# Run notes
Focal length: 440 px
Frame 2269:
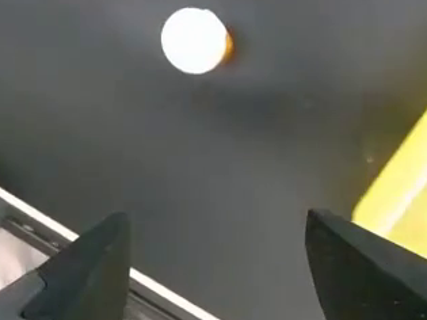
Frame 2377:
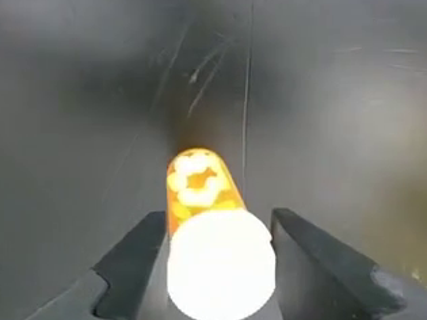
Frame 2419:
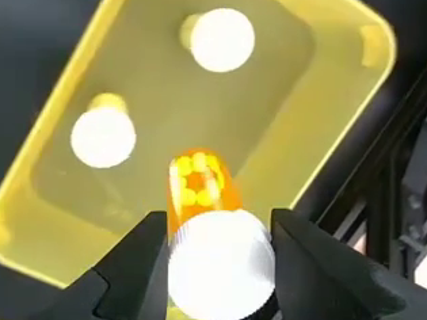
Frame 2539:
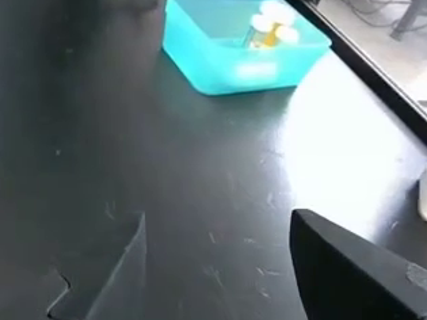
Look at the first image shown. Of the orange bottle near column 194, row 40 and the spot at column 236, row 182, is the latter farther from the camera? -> Yep.
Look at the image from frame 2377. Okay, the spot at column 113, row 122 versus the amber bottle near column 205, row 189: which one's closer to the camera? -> Closer: the amber bottle near column 205, row 189
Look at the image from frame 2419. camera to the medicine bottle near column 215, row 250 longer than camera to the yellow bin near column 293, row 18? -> Nope.
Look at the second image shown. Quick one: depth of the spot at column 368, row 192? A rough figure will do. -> The spot at column 368, row 192 sits about 19 centimetres away.
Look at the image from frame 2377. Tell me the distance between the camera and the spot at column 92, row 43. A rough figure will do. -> 16 centimetres from the camera.
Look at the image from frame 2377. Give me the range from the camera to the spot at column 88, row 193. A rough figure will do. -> It's about 18 centimetres away.
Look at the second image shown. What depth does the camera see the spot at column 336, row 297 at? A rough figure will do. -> Somewhere near 7 centimetres.
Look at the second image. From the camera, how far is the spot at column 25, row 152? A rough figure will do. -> That's 17 centimetres.
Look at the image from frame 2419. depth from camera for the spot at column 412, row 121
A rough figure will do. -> It's 28 centimetres away.
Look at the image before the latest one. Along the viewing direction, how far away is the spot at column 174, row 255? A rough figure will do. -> Depth: 10 centimetres.
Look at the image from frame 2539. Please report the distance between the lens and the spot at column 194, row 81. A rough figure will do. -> The camera is 51 centimetres from the spot at column 194, row 81.
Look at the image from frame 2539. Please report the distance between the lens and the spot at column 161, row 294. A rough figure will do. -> Close to 31 centimetres.
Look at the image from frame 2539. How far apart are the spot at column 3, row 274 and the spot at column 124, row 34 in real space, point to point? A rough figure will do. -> ~35 centimetres
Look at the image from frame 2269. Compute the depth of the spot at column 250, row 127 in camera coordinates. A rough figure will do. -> The depth is 26 centimetres.
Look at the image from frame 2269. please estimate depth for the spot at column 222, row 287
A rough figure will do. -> The spot at column 222, row 287 sits about 29 centimetres away.
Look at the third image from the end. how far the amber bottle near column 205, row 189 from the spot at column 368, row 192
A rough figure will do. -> That's roughly 9 centimetres.
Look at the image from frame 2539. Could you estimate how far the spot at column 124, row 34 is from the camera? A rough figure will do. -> The camera is 55 centimetres from the spot at column 124, row 34.
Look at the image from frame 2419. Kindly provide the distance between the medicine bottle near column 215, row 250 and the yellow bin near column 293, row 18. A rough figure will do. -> It comes to 19 centimetres.
